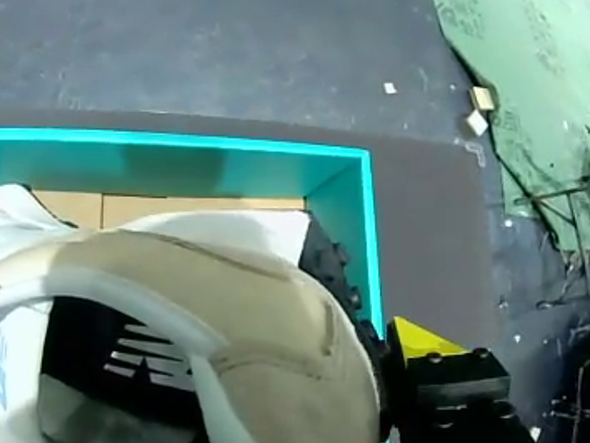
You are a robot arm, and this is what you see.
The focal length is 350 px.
Q1. What's the length of the vector from point [437, 155] to point [514, 145]? (in metres) Roughly is fine. Just the number.
A1. 1.5

Q2. How far is it from point [265, 89] over to point [520, 82]? (in metres) Roughly is fine. Just the number.
A2. 1.5

Q3. Please report the distance between the lens and point [514, 145]. (in metres) Roughly is fine. Just the number.
A3. 1.5

Q4. Taking depth into account, what's the distance between point [374, 69] and point [300, 15]? (in metres) Roughly is fine. Just the number.
A4. 0.4

Q5. What is the depth value of point [300, 15]? (in metres) Roughly is fine. Just the number.
A5. 1.3

Q6. Compute the depth of point [520, 402] in camera coordinates. (in metres) Roughly is fine. Just the number.
A6. 1.4

